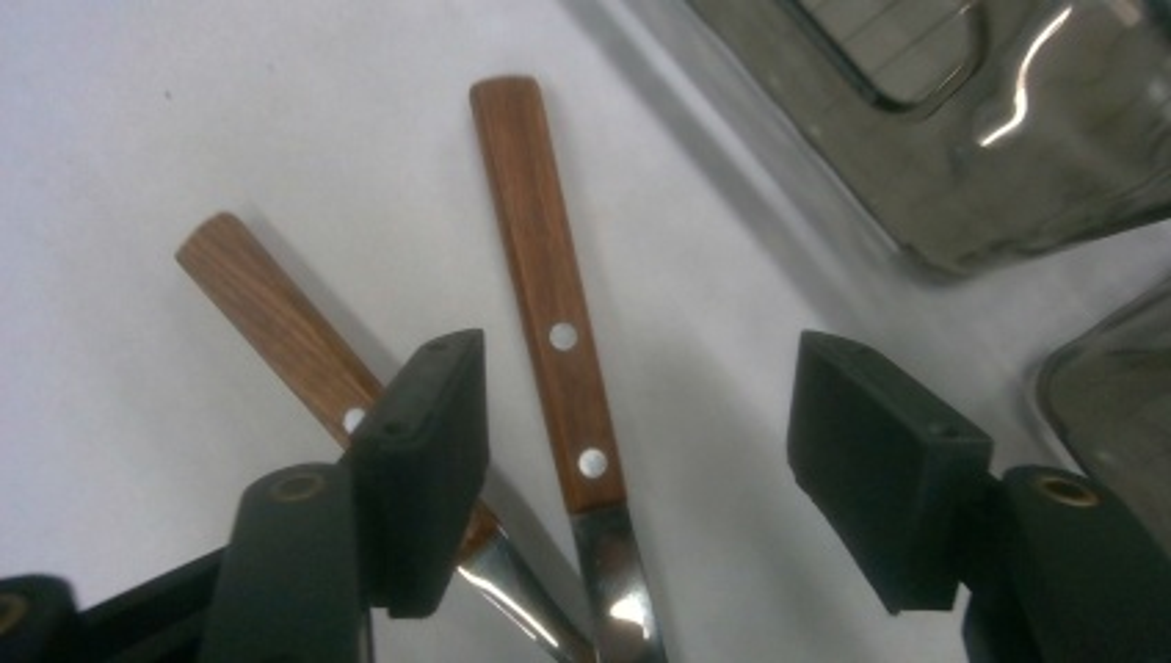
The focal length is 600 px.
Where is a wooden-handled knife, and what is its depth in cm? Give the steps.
Position in the image: (553, 319)
Opposite edges: (536, 379), (598, 365)
Span in pixels = √((598 − 536)² + (379 − 365)²) = 64 px
Real span ≈ 1.4 cm
Depth = focal length × real span ÷ span in pixels = 600 × 1.4 ÷ 64 = 13.1 cm
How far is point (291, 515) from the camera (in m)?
0.06
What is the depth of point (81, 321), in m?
0.15
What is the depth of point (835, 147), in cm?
12.9
